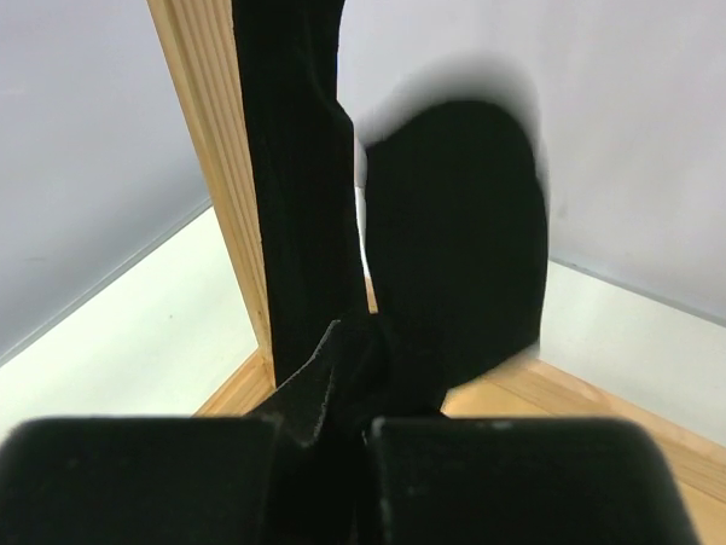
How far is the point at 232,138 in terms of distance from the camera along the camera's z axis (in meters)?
0.27

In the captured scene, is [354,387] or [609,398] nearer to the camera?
[354,387]

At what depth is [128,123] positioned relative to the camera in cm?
59.9

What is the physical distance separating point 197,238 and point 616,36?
20.68 inches

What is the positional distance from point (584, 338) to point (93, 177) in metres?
0.61

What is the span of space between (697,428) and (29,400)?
0.65 meters

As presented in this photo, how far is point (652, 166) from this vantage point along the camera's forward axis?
471mm

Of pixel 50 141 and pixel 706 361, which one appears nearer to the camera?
pixel 706 361

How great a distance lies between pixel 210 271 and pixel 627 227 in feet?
1.61

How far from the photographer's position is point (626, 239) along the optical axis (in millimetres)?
535

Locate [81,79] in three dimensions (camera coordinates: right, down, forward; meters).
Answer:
(-0.323, -0.222, 0.527)

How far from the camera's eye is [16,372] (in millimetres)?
498

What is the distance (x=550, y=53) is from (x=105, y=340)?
558 millimetres

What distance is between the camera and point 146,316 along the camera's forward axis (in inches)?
21.46

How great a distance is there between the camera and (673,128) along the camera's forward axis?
44.1cm

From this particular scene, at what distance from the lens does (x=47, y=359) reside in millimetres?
509

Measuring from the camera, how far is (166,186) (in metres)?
0.69

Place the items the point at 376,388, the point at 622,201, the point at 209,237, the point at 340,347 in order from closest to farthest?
1. the point at 376,388
2. the point at 340,347
3. the point at 622,201
4. the point at 209,237

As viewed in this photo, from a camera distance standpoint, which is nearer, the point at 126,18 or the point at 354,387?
the point at 354,387

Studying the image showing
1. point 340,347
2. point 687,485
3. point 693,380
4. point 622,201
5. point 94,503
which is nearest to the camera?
point 94,503

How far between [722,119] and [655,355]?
0.759 feet

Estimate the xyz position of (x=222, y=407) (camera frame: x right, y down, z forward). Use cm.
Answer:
(-12.3, 11.8, 40.9)

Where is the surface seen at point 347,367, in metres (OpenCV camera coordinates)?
(-0.004, 0.021, 0.106)
